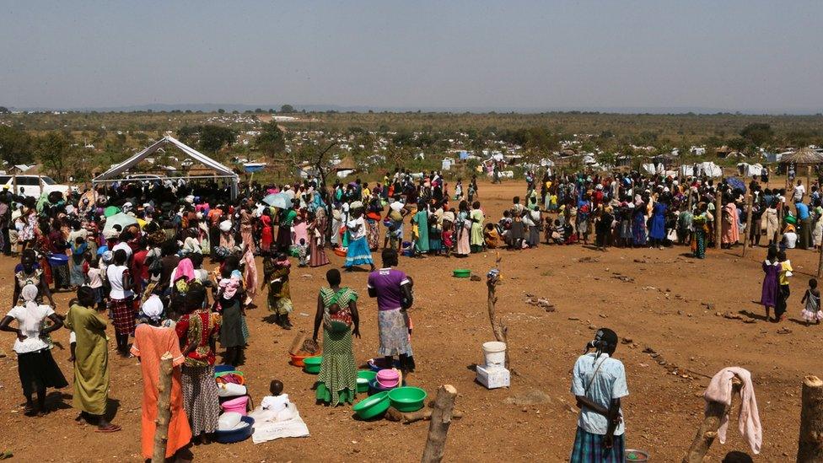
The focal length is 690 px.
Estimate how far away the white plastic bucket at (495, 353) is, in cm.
794.9
